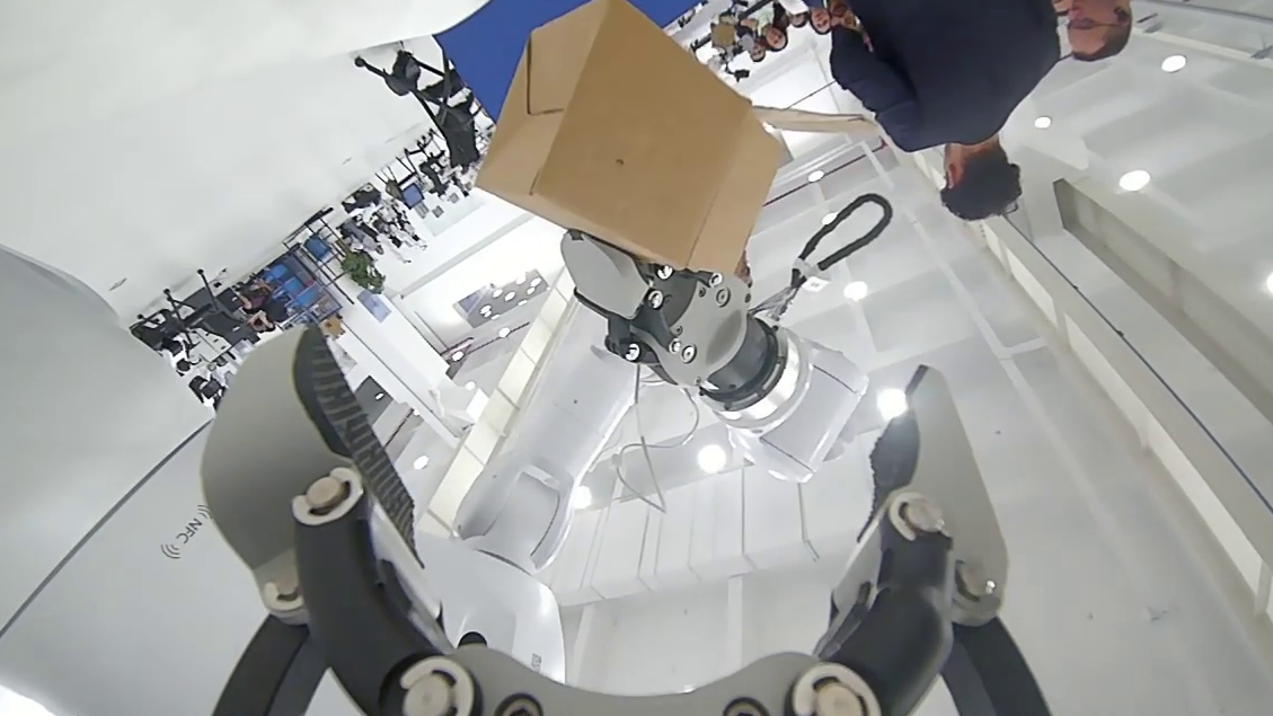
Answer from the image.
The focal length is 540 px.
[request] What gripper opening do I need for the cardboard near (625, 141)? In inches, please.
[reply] 3.2
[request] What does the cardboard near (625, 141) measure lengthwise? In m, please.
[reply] 0.127
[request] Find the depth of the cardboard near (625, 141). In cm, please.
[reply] 20.6
